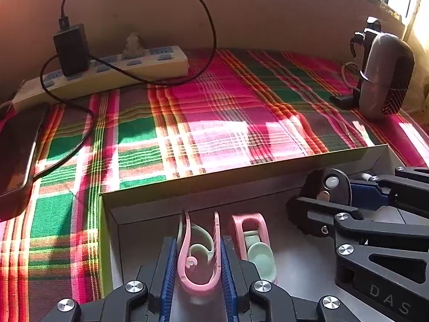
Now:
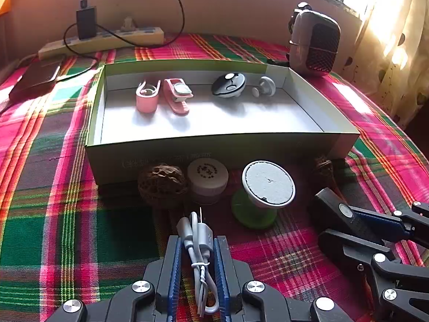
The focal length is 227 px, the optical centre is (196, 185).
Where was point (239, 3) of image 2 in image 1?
[278, 7]
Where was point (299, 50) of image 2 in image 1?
[375, 91]
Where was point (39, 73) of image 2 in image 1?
[10, 151]
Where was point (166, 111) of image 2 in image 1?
hidden
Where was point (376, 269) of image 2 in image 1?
on the gripper
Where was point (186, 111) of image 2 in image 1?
hidden
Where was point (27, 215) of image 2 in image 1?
out of view
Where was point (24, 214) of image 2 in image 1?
out of view
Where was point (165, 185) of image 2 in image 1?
out of view
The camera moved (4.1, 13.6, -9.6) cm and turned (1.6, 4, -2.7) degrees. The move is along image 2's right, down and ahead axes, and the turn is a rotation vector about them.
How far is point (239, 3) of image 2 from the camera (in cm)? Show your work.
Same point in image 1: (278, 7)
Lens distortion: too large to triangulate
Depth ≈ 42.7 cm
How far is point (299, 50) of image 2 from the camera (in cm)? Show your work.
Same point in image 1: (375, 91)
Lens distortion: too large to triangulate
Depth ≈ 32.3 cm
